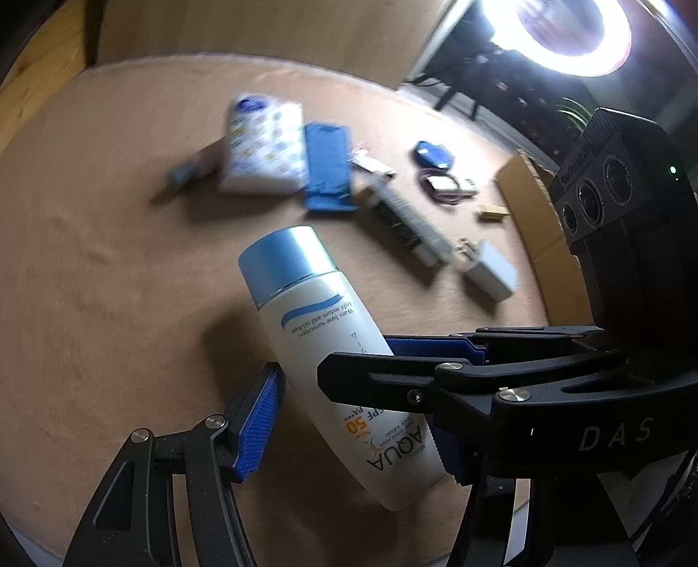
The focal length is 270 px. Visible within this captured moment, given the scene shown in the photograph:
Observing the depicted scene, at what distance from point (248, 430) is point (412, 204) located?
0.220 meters

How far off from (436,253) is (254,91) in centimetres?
26.0

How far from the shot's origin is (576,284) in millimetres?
222

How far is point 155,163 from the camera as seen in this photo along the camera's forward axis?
157mm

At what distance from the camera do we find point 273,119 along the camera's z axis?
0.160 metres

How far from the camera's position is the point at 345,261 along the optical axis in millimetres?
180

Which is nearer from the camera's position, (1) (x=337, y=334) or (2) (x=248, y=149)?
(1) (x=337, y=334)

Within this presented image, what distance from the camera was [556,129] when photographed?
0.565m

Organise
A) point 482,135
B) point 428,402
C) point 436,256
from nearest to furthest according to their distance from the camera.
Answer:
1. point 428,402
2. point 436,256
3. point 482,135

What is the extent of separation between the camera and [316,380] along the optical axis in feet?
0.331

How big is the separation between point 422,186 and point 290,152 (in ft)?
0.475

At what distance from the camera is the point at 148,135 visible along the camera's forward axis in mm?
165

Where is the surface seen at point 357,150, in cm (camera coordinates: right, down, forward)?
(0.8, -12.8, 24.3)

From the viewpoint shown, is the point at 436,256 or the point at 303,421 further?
the point at 436,256

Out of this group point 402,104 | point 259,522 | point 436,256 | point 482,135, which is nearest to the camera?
point 259,522

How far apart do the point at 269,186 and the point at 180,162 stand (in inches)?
3.37

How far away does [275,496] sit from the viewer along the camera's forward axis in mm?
103

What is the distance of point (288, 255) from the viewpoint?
0.115 meters

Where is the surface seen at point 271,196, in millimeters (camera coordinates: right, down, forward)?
(-54, -61, 181)

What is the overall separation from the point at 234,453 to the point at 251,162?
150 mm

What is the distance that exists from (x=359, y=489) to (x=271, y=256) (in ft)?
0.425

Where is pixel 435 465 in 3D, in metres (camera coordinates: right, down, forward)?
(0.036, 0.075, 0.091)

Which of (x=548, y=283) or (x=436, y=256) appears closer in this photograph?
(x=436, y=256)
